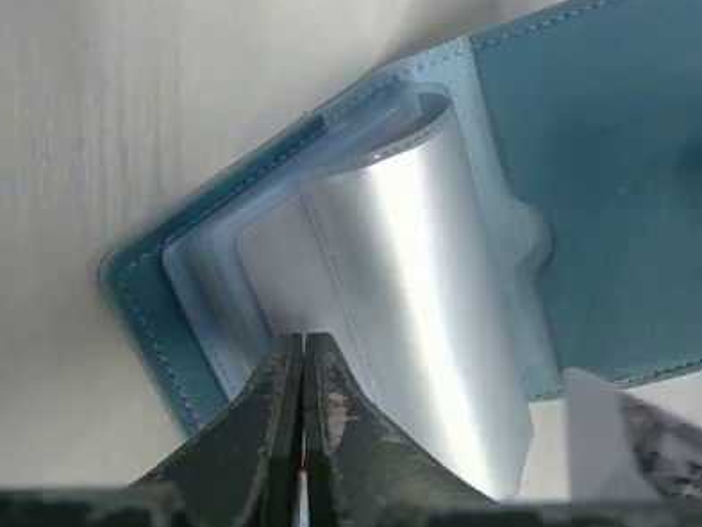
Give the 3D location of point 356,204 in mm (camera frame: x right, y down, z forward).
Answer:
(1, -11, 148)

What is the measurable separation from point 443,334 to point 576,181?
4.9cm

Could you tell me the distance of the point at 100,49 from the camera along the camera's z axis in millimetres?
125

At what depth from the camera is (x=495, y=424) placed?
0.587 ft

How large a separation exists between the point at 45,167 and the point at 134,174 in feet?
0.054

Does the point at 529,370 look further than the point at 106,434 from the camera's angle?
Yes

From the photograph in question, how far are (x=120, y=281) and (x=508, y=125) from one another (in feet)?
0.303

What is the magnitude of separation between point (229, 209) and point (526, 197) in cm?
7.4

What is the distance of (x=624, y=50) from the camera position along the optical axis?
0.167 metres

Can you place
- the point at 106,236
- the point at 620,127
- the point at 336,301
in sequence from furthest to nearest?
1. the point at 620,127
2. the point at 336,301
3. the point at 106,236

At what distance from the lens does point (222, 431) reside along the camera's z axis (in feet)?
0.308

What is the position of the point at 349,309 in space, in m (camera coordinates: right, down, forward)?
(-0.001, 0.009, 0.155)

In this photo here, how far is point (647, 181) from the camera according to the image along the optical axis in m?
0.178

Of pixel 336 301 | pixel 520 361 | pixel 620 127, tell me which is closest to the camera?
pixel 336 301

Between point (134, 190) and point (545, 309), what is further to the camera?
point (545, 309)

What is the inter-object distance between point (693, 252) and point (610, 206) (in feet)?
0.076

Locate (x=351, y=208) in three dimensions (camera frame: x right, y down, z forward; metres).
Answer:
(0.000, -0.011, 0.148)

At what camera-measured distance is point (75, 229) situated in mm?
127

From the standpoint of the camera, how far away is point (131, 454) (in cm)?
14.4

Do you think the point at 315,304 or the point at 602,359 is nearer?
the point at 315,304

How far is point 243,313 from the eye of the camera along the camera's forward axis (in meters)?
0.142

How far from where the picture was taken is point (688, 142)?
0.174m

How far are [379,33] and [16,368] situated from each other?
104 millimetres
